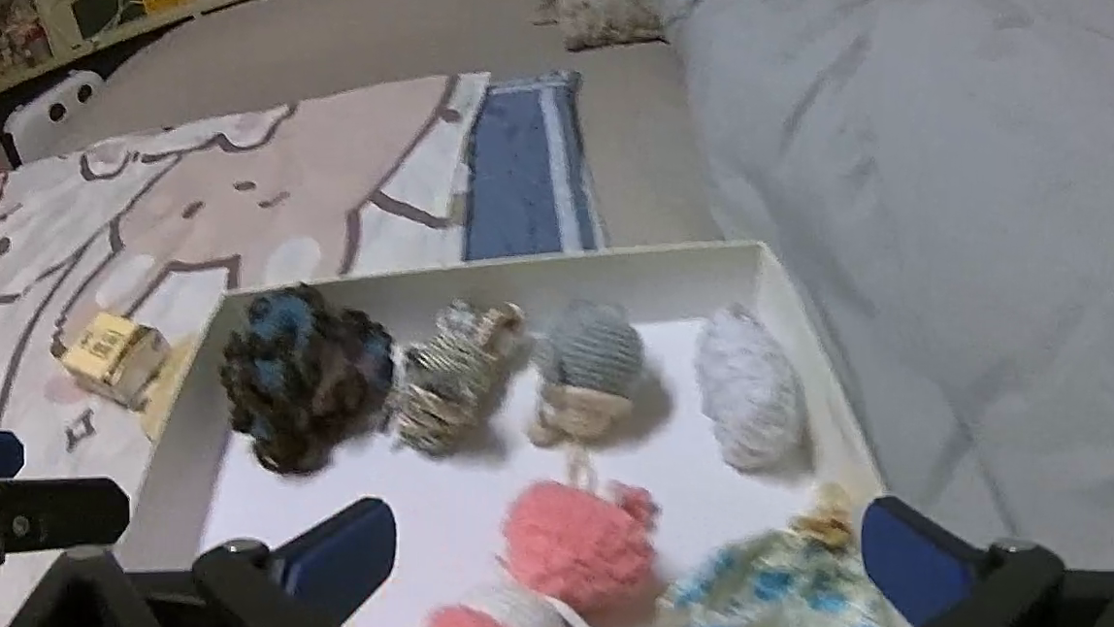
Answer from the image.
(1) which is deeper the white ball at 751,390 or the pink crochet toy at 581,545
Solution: white ball
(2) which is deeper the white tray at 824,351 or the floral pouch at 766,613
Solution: white tray
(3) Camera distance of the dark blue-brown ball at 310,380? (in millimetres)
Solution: 321
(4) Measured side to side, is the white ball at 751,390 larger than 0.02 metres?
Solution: Yes.
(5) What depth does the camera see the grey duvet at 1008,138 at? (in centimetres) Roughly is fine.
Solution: 28
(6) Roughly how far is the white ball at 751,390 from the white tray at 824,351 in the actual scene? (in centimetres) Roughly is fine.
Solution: 6
